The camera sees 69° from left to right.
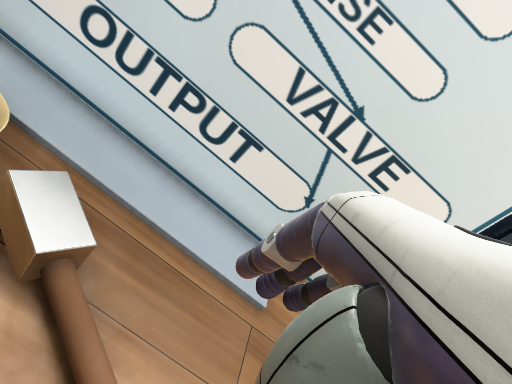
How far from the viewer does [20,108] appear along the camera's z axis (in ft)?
1.454

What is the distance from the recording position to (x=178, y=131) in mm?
513

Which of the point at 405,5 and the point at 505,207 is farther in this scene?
the point at 505,207

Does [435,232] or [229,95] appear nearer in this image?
[435,232]

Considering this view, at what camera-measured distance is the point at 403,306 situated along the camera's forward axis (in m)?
0.070

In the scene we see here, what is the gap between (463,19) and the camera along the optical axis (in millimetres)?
386

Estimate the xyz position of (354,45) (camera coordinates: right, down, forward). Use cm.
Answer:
(11.0, -16.3, 41.8)

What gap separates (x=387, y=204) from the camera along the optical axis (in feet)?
0.355

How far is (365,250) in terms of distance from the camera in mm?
92

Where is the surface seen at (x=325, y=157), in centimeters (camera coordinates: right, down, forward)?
(9.1, -4.5, 49.0)

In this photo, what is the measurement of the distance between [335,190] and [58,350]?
0.363 m

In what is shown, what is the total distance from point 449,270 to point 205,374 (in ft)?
1.263

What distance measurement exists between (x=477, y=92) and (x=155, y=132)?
0.401 metres

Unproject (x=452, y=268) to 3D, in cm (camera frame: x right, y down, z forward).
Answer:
(3.5, 1.4, 6.7)

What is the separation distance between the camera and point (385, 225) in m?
0.093

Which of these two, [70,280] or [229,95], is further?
[229,95]

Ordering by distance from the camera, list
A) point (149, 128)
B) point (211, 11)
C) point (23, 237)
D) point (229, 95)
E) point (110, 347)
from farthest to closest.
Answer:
point (149, 128), point (229, 95), point (211, 11), point (110, 347), point (23, 237)

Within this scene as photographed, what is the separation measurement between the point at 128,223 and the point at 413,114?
0.365 meters

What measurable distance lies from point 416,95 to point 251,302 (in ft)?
1.084

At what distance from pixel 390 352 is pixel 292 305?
13.7 centimetres

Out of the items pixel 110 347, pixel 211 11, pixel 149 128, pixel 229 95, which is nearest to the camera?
pixel 110 347

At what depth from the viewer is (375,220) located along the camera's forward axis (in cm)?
9.8

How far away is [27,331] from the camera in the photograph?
0.314 metres
